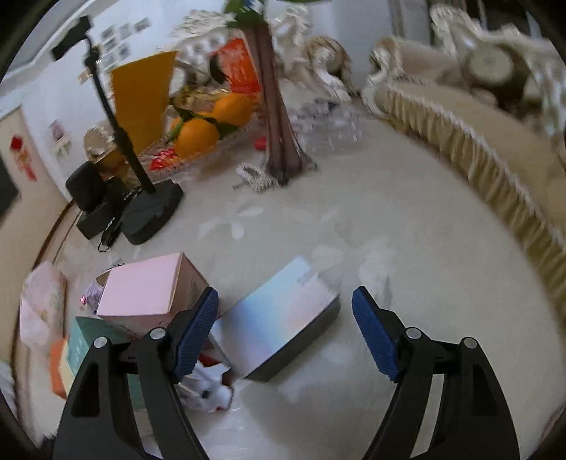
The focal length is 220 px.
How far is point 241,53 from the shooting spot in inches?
11.73

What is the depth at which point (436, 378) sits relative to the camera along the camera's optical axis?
0.09m

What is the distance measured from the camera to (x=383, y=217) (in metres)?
0.20

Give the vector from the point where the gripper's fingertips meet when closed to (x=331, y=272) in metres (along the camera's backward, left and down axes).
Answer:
(-0.040, -0.035, -0.005)

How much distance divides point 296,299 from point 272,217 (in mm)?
123

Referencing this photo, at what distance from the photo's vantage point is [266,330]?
108 millimetres

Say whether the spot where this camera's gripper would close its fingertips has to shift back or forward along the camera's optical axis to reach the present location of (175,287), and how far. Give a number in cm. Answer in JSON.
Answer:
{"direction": "back", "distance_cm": 2.0}

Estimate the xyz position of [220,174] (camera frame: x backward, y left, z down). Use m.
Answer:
(-0.318, 0.102, -0.091)

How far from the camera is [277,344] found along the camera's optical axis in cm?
10.2

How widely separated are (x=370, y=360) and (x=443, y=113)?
78.5 cm

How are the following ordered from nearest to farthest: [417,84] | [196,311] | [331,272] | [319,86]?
[196,311], [331,272], [417,84], [319,86]

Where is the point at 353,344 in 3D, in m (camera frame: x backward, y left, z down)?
(-0.127, -0.045, 0.075)

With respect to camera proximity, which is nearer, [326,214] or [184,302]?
[184,302]

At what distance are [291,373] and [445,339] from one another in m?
0.11

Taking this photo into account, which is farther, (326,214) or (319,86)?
(319,86)

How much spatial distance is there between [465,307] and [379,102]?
3.549 feet

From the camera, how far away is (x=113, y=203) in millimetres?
293

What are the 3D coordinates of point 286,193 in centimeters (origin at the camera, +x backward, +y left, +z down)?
(-25.0, 0.1, -4.7)

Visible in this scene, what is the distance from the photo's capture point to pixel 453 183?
213mm

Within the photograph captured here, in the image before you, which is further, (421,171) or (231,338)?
(421,171)

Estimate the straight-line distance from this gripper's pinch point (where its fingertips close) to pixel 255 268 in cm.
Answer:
6.4

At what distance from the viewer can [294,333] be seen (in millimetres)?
105

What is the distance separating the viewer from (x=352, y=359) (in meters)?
0.12

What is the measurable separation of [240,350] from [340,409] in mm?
74

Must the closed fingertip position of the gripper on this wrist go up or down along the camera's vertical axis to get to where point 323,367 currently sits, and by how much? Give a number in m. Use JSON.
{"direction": "down", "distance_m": 0.051}

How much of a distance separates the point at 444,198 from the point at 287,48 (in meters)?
1.62

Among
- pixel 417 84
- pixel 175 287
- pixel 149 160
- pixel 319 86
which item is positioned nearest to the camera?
pixel 175 287
